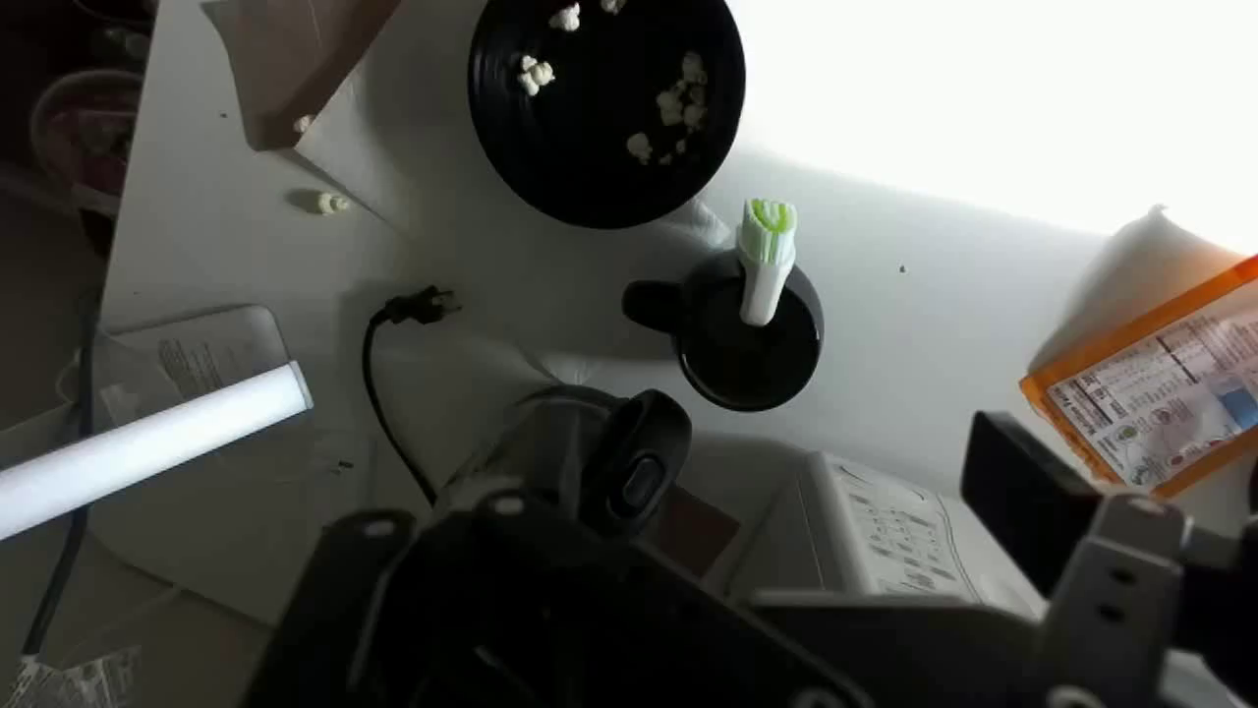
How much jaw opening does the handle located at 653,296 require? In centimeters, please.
Roughly 4.0 cm.
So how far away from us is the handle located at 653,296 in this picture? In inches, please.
Roughly 19.0 in.
